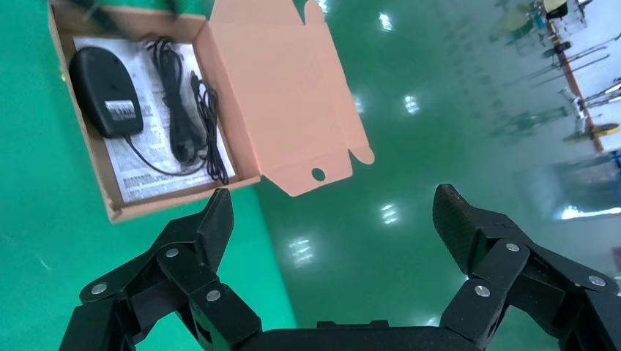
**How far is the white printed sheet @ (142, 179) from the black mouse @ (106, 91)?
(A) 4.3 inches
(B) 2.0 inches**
A

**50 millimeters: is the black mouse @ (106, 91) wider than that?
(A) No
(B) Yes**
B

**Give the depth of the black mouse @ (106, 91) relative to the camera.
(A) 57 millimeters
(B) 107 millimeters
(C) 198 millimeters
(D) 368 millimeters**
D

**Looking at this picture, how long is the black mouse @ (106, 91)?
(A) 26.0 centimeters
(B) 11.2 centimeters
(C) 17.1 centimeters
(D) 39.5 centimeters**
B

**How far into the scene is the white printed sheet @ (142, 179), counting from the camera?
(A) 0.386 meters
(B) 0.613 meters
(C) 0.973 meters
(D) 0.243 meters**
A

